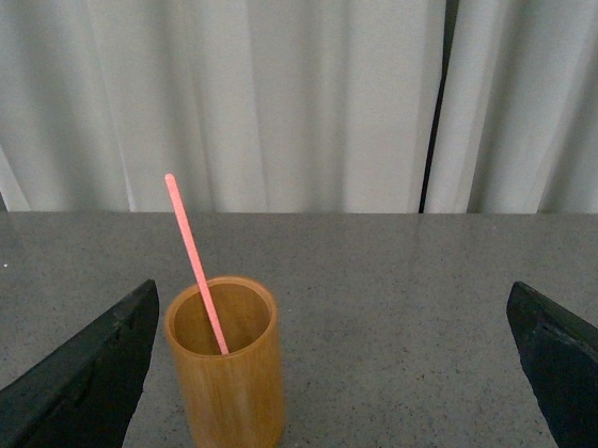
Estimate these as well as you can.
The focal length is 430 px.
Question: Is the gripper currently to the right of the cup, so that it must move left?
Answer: yes

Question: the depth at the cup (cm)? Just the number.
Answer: 26.9

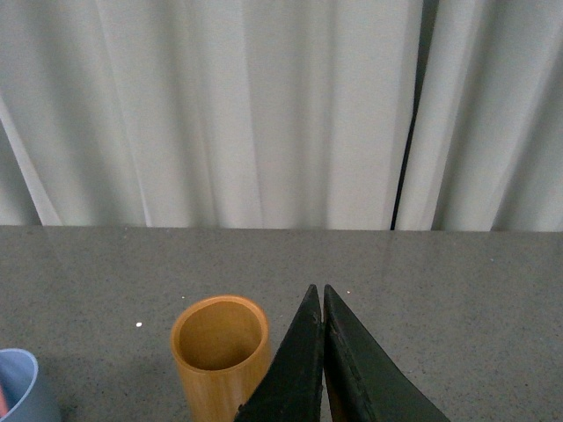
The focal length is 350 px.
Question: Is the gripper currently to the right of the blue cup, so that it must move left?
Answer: yes

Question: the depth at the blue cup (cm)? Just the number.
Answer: 25.5

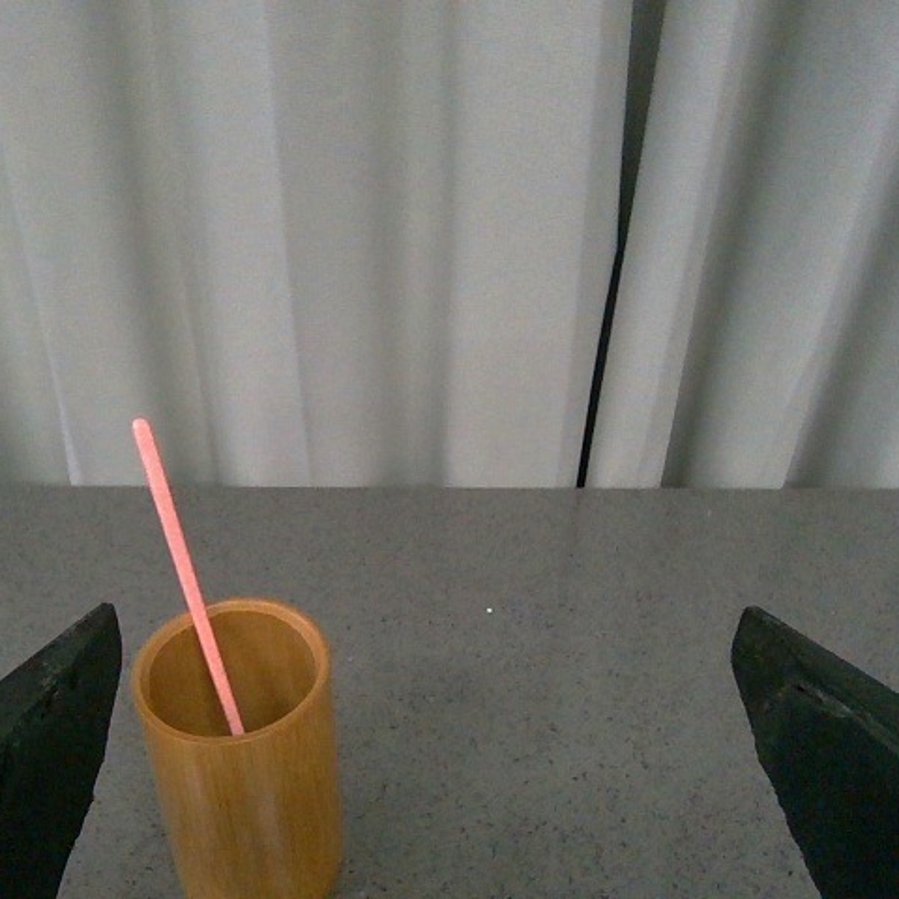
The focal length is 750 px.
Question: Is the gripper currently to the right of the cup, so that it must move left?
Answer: yes

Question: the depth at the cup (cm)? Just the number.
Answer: 27.2

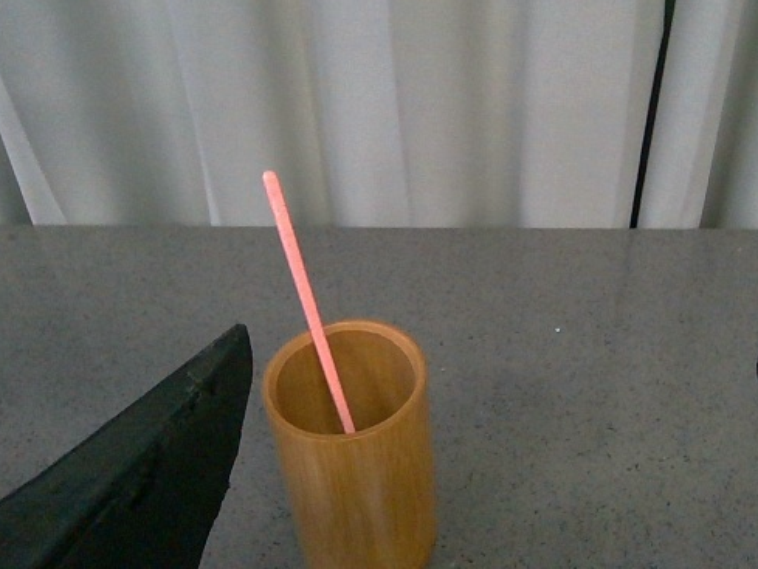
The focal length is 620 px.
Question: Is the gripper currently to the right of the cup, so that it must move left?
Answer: yes

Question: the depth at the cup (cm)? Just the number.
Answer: 27.0

